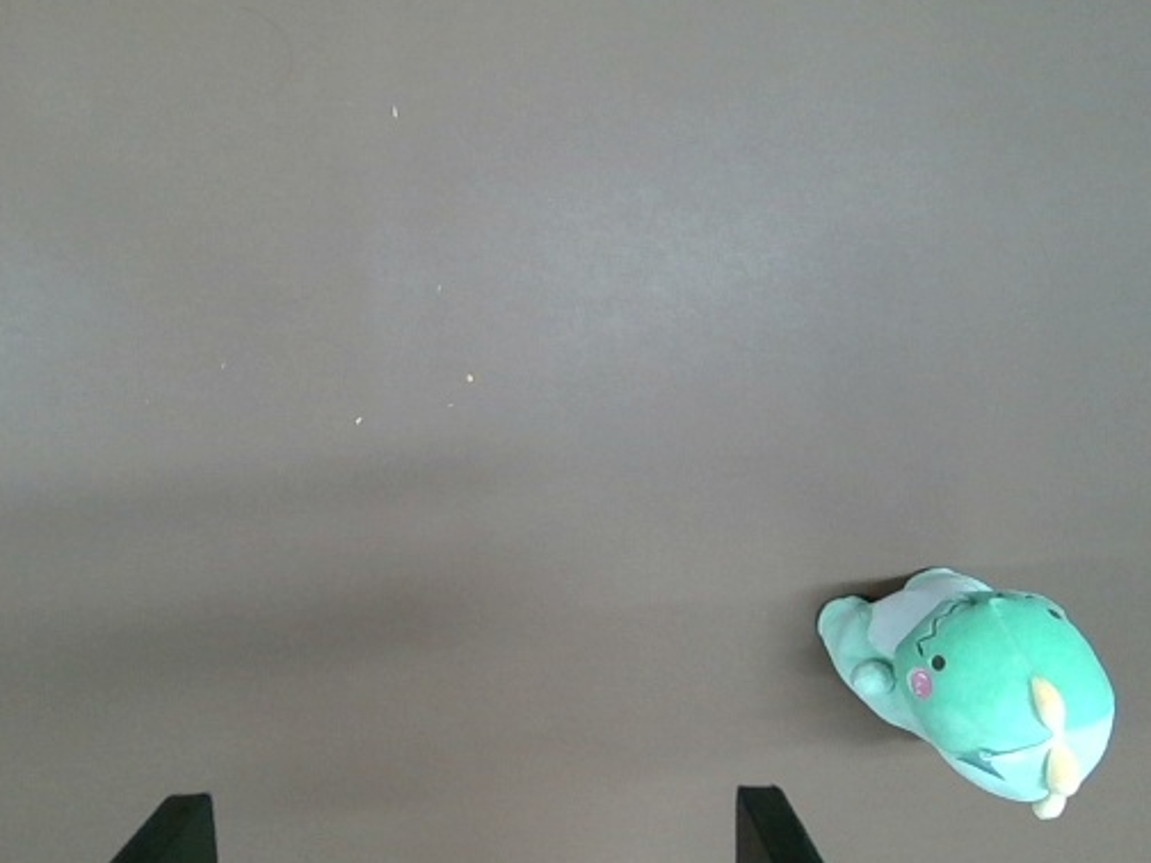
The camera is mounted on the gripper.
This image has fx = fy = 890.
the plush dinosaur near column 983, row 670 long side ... 15.1 centimeters
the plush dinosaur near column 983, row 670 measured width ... 9.4 centimeters
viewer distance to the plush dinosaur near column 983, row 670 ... 44.9 centimeters
